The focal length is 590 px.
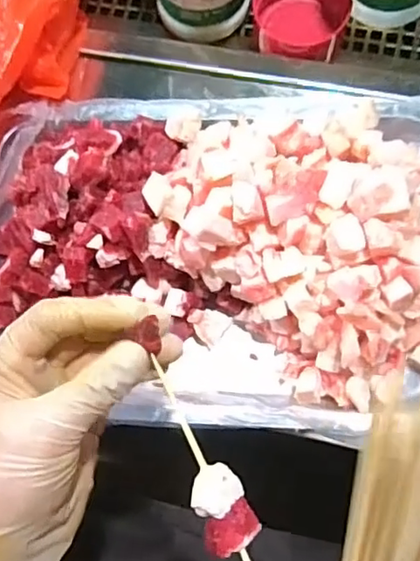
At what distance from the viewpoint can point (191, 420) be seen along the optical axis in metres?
0.335

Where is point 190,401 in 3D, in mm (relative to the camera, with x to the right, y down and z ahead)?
(-12, 74, 343)

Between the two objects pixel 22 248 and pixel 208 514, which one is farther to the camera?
pixel 22 248

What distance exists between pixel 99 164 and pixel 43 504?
0.647 feet

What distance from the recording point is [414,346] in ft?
1.140

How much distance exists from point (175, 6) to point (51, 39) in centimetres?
8.7

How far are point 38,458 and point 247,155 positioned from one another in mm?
205

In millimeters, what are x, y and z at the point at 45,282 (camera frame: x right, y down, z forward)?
(-99, 3, 348)

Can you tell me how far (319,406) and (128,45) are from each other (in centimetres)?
28.1

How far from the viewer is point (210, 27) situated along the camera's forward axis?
1.441 feet

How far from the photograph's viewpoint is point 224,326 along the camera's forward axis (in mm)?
366

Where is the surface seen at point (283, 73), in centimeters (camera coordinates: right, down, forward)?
(4.8, -13.5, 41.9)

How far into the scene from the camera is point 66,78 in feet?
1.326

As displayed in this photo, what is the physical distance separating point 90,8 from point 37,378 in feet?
1.053

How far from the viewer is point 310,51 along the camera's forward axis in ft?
1.396

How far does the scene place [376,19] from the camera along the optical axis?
449 mm

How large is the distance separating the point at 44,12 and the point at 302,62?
0.170 metres

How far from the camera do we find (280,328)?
13.65 inches

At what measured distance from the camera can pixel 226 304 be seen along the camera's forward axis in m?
0.362
